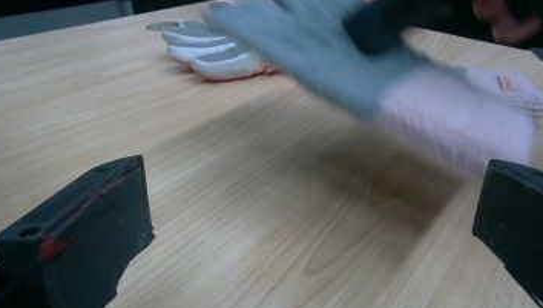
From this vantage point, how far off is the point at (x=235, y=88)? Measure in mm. The camera is 307 mm from the point at (x=235, y=88).
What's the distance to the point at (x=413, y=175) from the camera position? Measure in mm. Somewhere near 206 mm.
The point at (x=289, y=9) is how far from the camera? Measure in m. Looks like 0.178 m.
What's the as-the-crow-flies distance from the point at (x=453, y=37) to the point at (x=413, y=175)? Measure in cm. 33.5 cm or so.
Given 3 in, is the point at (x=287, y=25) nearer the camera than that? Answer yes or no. No
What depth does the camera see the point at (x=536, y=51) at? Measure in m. Roughly 0.399 m from the viewpoint.
